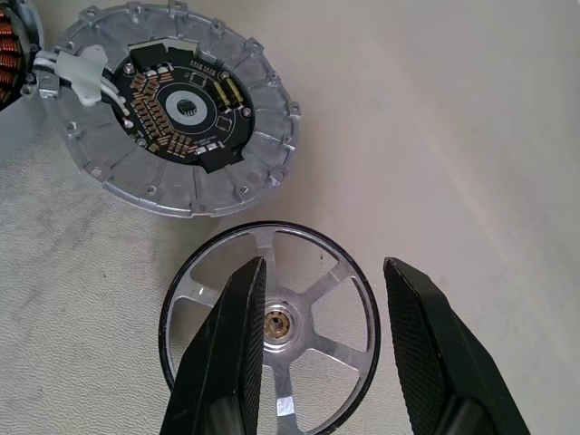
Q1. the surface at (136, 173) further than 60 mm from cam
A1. yes

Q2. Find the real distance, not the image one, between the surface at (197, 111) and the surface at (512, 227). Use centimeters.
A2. ~24.5 cm

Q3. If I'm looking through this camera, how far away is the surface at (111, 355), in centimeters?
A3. ~12.4 cm

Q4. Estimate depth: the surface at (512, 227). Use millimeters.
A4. ~265 mm

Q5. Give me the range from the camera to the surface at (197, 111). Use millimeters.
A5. ~138 mm

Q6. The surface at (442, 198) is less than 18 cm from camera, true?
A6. no

